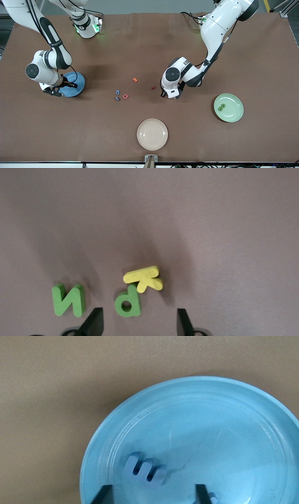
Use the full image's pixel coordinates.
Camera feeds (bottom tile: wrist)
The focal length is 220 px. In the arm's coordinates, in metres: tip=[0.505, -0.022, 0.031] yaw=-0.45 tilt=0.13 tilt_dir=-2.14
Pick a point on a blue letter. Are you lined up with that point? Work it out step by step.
Blue letter: at (146, 470)
Going straight down, the gripper lands at: (156, 475)
Offset right in the picture ≈ -0.009 m
Offset up in the picture ≈ 0.005 m
Picture right, in the arm's axes = (cos(yaw), sin(yaw)) = (cos(-0.45), sin(-0.45)) = (0.900, -0.435)
Picture up, in the arm's axes = (-sin(yaw), cos(yaw)) = (0.435, 0.900)
Move = offset right × picture right + offset up × picture up = -0.009 × (0.900, -0.435) + 0.005 × (0.435, 0.900) = (-0.006, 0.008) m
Target = tip + move = (0.505, -0.022) + (-0.006, 0.008) = (0.499, -0.014) m
Length of the move = √((-0.006)² + 0.008²) = 0.010 m
Lined up (within 0.02 m)? 0.010 < 0.02, so yes
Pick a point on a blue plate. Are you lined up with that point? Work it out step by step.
Blue plate: at (277, 421)
Going straight down, the gripper lands at: (156, 475)
Offset right in the picture ≈ 0.100 m
Offset up in the picture ≈ 0.051 m
Picture right, in the arm's axes = (cos(yaw), sin(yaw)) = (cos(-0.45), sin(-0.45)) = (0.900, -0.435)
Picture up, in the arm's axes = (-sin(yaw), cos(yaw)) = (0.435, 0.900)
Move = offset right × picture right + offset up × picture up = 0.100 × (0.900, -0.435) + 0.051 × (0.435, 0.900) = (0.112, 0.002) m
Target = tip + move = (0.505, -0.022) + (0.112, 0.002) = (0.617, -0.020) m
Length of the move = √(0.112² + 0.002²) = 0.112 m
Lined up (within 0.02 m)? 0.112 ≥ 0.02, so no
